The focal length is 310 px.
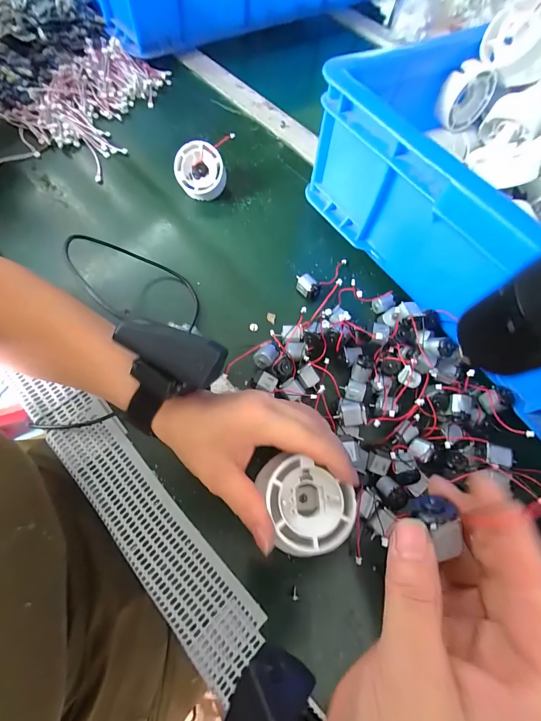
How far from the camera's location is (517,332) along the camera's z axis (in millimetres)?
99

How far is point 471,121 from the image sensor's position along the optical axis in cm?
33.9

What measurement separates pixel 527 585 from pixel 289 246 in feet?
1.08

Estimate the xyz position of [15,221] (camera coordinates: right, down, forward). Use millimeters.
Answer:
(-332, -181, 405)

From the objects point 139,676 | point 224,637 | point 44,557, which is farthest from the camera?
point 139,676

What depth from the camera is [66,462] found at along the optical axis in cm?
26.1

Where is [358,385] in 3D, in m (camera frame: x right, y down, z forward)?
(0.080, 0.023, 0.285)

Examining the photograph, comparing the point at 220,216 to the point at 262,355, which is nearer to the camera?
the point at 262,355

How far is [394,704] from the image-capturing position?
96 millimetres

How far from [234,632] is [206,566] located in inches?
1.88

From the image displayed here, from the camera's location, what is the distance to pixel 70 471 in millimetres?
259

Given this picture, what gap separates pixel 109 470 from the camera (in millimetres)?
264

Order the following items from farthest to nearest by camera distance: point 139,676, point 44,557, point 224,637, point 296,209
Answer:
point 296,209, point 139,676, point 224,637, point 44,557

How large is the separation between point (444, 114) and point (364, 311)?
223 mm

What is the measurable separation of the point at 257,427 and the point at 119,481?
15.2 cm

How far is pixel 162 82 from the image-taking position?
1.505ft

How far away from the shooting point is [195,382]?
0.665 ft

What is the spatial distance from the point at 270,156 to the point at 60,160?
0.27 meters

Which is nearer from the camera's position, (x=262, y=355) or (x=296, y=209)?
(x=262, y=355)

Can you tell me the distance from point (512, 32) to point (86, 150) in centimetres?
47.7

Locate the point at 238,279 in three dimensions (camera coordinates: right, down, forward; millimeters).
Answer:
(-35, -89, 345)

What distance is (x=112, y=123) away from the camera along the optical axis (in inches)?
16.50

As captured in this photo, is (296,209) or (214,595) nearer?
(214,595)
